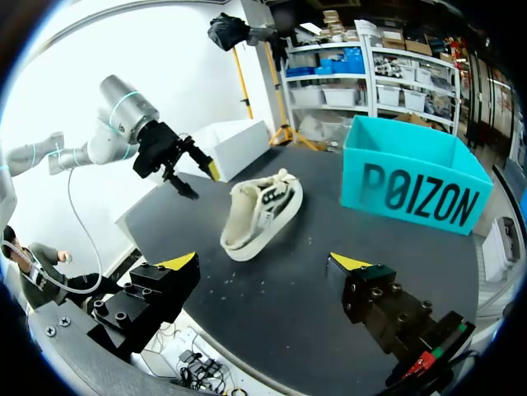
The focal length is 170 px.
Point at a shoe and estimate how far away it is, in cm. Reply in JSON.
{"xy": [259, 210], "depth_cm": 34.5}
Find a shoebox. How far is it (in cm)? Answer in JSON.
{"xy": [412, 194], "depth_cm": 26.5}
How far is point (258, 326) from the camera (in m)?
0.227
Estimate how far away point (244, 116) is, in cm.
220.4
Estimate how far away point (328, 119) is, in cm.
221.6
